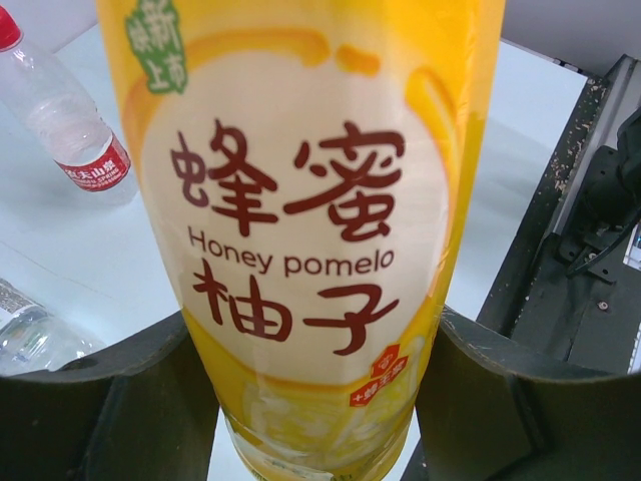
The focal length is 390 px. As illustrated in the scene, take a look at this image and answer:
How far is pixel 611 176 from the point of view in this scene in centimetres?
45.4

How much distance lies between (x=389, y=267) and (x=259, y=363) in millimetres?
35

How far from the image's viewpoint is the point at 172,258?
2.94 inches

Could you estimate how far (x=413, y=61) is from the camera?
0.05 metres

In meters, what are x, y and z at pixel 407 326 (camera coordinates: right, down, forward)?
(0.017, 0.017, 0.081)

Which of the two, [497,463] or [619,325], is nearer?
[497,463]

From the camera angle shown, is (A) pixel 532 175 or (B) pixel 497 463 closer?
(B) pixel 497 463

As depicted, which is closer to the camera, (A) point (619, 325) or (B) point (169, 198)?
(B) point (169, 198)

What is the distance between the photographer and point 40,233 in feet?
1.50

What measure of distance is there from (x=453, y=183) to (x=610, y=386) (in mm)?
37

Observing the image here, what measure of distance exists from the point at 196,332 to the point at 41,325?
427mm

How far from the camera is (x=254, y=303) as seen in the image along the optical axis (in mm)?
71

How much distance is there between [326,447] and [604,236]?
19.60 inches

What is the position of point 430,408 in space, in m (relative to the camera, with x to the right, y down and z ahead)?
(0.028, 0.044, 0.104)

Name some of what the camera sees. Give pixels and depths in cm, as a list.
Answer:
- red-white label [99,169]: 41.4 cm

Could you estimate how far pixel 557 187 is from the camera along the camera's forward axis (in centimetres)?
52.7

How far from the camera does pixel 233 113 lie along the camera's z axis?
53 millimetres

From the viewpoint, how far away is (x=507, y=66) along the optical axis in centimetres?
60.9
